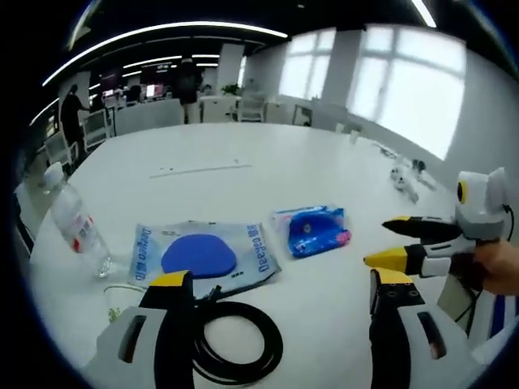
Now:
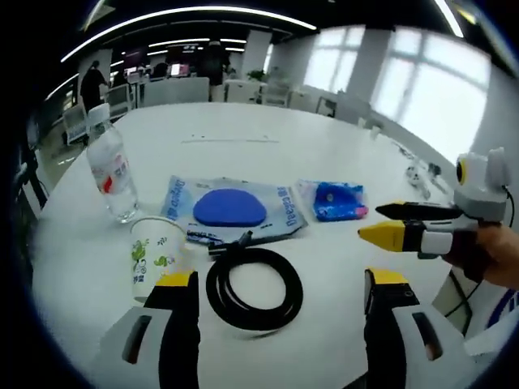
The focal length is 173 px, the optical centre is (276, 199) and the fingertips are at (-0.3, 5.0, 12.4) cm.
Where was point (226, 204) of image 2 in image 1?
[194, 253]
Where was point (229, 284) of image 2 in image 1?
[205, 340]
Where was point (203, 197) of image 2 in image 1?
[170, 246]
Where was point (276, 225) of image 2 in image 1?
[247, 273]
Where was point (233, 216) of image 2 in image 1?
[201, 267]
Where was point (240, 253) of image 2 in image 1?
[212, 306]
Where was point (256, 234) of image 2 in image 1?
[226, 286]
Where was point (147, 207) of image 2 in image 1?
[120, 258]
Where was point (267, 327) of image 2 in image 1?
[247, 379]
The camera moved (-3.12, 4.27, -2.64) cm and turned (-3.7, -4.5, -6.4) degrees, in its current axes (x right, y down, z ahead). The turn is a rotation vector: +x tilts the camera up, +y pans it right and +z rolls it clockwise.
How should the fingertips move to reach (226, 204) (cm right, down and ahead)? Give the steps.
In image 1: (194, 253)
Lens distortion: too large to triangulate
Depth: about 25.6 cm
Right of the camera: about -7.6 cm
Down from the camera: about 0.8 cm
From the fingertips = (right, down, depth) - fingertips = (-7.6, 0.8, 25.6) - (-0.3, 5.0, 12.4) = (-7.3, -4.2, 13.2) cm
Would the fingertips close on that exact spot? no
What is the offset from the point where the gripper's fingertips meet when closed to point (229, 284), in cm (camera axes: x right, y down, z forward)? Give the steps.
In image 1: (205, 340)
Lens distortion: too large to triangulate
Depth: about 17.1 cm
Right of the camera: about -5.2 cm
Down from the camera: about 9.4 cm
From the fingertips = (right, down, depth) - fingertips = (-5.2, 9.4, 17.1) - (-0.3, 5.0, 12.4) = (-4.9, 4.4, 4.7) cm
Would the fingertips close on that exact spot? no
